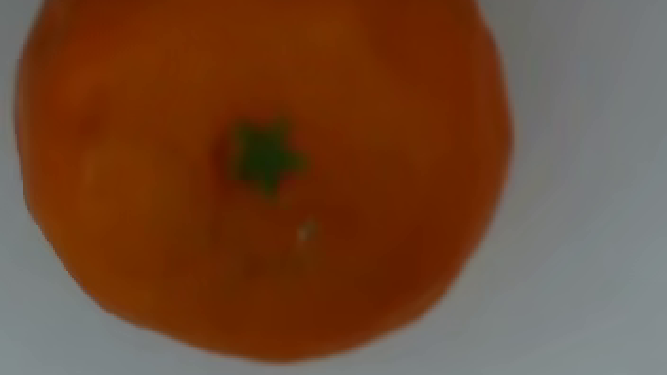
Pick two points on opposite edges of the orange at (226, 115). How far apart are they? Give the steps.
Real size ≈ 7.2 cm
Edge pixels: (16, 115), (508, 115)
Size in the image = 508 - 16 = 492 px
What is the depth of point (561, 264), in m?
0.22
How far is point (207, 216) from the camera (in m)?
0.16
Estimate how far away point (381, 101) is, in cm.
15.1
